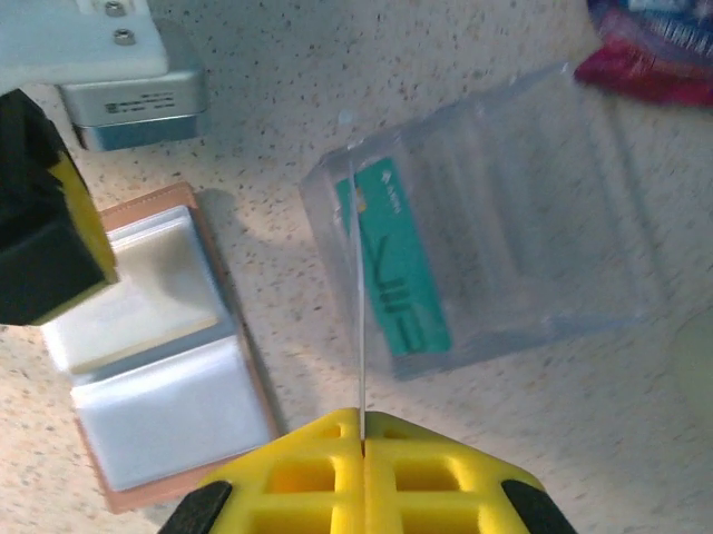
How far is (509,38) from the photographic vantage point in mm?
220

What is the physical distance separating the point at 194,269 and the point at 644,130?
0.790 feet

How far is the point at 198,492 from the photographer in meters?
0.061

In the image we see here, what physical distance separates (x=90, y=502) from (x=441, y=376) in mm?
212

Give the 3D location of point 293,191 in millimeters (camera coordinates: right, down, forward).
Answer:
(-34, -42, 230)

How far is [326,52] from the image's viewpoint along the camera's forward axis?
0.737ft

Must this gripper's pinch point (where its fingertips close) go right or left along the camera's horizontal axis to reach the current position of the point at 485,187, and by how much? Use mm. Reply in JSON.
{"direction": "right", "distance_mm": 64}

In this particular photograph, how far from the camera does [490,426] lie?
0.233 meters

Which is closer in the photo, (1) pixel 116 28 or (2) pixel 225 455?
(1) pixel 116 28

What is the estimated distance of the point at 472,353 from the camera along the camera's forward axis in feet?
0.758

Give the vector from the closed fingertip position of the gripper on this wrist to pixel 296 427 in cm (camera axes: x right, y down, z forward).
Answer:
(-3.5, 5.1, 14.5)

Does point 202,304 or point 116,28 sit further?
point 202,304

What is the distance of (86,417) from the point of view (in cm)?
23.1

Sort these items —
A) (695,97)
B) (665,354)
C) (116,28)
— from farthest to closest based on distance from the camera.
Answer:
(665,354) > (695,97) > (116,28)

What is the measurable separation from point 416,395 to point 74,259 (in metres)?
0.170

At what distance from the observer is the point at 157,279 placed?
0.740 feet

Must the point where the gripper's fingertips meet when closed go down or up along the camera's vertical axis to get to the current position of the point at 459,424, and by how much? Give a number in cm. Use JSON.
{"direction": "down", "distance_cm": 4.8}

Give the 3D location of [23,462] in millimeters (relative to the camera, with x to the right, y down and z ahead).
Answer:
(-191, 109, 247)

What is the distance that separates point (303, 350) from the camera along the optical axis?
23.5 cm

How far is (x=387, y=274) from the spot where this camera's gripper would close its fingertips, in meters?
0.107

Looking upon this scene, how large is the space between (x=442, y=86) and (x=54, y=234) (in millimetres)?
185

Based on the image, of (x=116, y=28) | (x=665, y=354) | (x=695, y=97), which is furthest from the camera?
(x=665, y=354)

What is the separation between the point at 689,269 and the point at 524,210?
91 mm

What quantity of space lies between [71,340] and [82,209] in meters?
0.088

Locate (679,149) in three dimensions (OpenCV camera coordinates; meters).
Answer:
(0.163, -0.062, 0.219)

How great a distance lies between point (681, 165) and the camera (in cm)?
22.0
